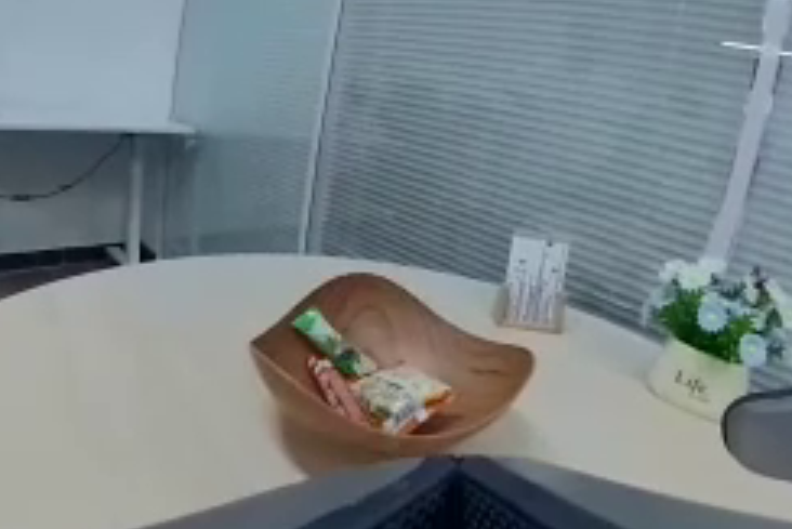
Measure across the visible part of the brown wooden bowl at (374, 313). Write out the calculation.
Actual span: about 21.9 cm
Opposite edges: (280, 321), (486, 424)
Span in pixels = sqrt((486 - 280)^2 + (424 - 321)^2) = 230 px
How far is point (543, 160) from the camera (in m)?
1.00
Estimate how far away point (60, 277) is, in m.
1.83
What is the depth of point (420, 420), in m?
0.40
